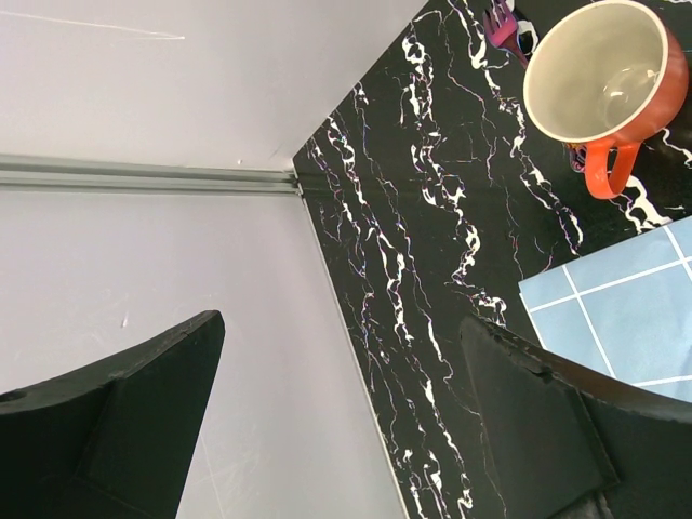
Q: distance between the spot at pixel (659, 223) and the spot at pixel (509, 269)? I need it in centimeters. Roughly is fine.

Roughly 13 cm.

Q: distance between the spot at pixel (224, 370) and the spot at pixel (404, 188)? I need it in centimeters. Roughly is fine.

Roughly 33 cm.

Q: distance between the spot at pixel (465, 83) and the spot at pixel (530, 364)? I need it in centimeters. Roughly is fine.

Roughly 41 cm.

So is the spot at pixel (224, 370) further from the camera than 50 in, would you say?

No.

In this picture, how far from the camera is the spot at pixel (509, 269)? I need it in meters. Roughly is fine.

Roughly 0.42 m.

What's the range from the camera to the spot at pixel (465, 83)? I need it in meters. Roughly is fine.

Roughly 0.44 m.

